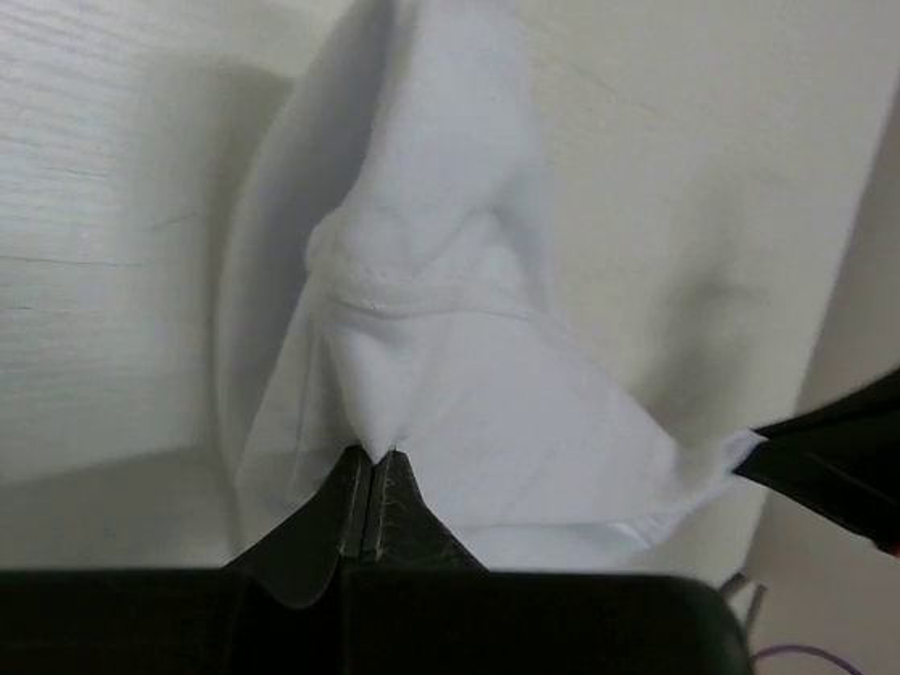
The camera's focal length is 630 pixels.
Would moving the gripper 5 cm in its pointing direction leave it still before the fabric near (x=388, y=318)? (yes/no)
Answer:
no
